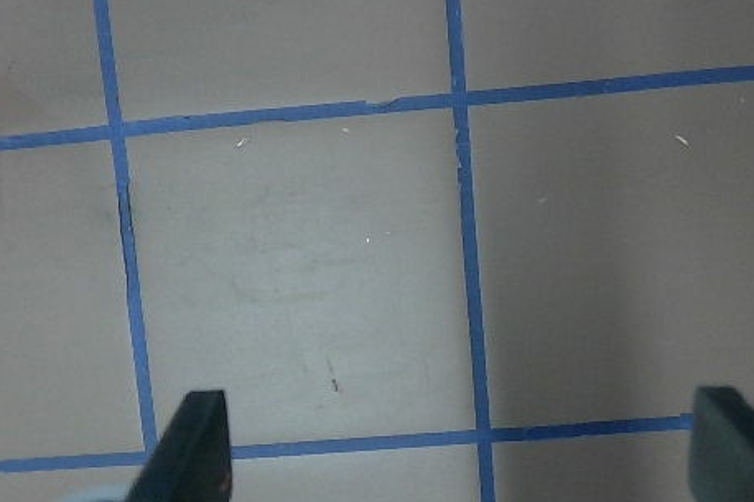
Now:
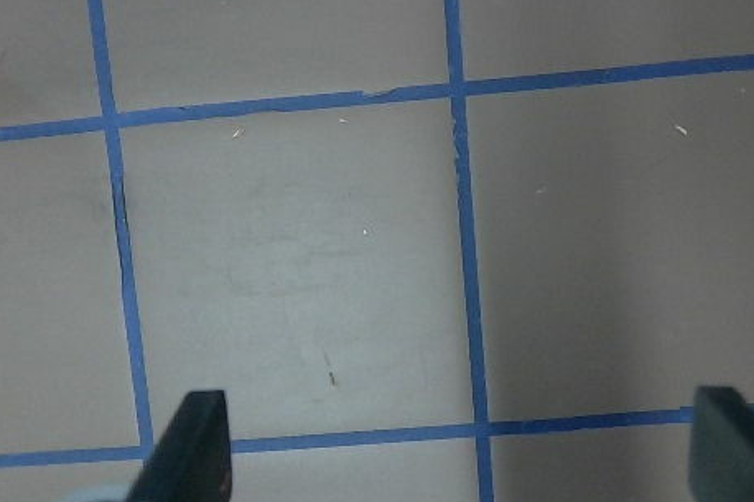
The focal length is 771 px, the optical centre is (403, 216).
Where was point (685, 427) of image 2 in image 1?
[686, 433]
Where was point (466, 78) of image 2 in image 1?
[468, 88]
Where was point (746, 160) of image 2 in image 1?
[746, 170]
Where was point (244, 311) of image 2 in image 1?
[248, 318]
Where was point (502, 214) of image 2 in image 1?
[504, 223]
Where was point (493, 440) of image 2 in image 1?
[494, 446]
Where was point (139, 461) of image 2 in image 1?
[141, 464]
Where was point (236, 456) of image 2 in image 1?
[238, 461]
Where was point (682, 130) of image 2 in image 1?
[682, 140]
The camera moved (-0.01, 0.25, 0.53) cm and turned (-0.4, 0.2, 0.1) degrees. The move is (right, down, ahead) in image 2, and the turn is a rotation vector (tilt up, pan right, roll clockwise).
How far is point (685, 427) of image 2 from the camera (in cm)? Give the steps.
Match in image 1: (686, 433)
Lens distortion: small
Without the rotation = (686, 433) rotated by (0.4, -0.2, -0.1) degrees = (683, 426)
Parallax in x = 683 - 685 = -2 px, too small to triangulate
Estimated depth ≈ 53.9 cm
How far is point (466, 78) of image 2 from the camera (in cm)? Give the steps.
Match in image 1: (468, 88)
Lens distortion: small
Without the rotation = (468, 88) rotated by (0.4, -0.2, -0.1) degrees = (465, 82)
Parallax in y = 82 - 78 = 4 px, too small to triangulate
Estimated depth ≈ 51.8 cm
